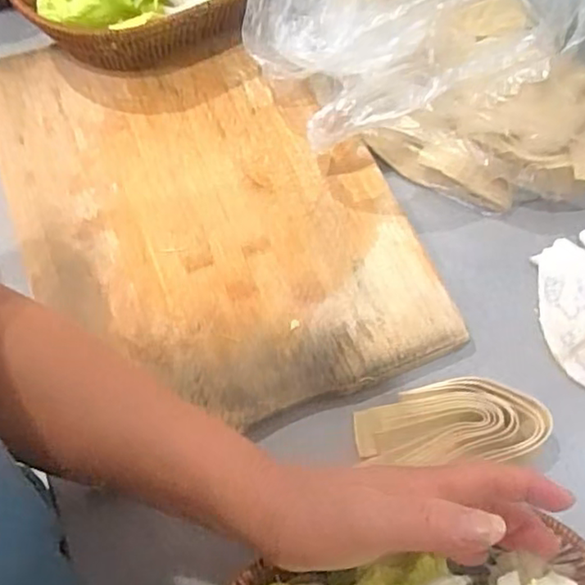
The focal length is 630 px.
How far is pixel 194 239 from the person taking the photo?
489 millimetres

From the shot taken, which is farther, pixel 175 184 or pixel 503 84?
pixel 175 184

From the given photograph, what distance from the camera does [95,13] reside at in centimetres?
50.9

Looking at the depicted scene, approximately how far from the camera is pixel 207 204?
19.81 inches

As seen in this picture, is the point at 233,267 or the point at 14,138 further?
the point at 14,138

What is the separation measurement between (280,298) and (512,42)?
0.778ft

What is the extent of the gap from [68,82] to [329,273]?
289mm

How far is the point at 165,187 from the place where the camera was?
513 mm

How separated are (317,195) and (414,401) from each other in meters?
0.18

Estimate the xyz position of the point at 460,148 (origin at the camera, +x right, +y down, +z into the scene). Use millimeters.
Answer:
(130, -111, 486)

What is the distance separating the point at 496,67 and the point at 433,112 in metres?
0.06

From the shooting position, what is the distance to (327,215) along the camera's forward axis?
49.3 cm

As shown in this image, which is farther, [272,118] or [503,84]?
[272,118]

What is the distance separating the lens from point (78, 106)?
546 mm

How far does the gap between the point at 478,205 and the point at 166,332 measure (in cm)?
26.6

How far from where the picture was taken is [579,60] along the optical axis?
1.515 feet

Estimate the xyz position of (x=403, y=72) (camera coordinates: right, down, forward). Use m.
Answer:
(0.087, -0.172, 0.495)

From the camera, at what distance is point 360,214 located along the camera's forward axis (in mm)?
494

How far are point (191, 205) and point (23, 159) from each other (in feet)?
0.49

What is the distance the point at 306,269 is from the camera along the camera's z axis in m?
0.47

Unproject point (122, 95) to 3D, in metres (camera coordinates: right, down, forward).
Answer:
(-0.145, -0.169, 0.547)
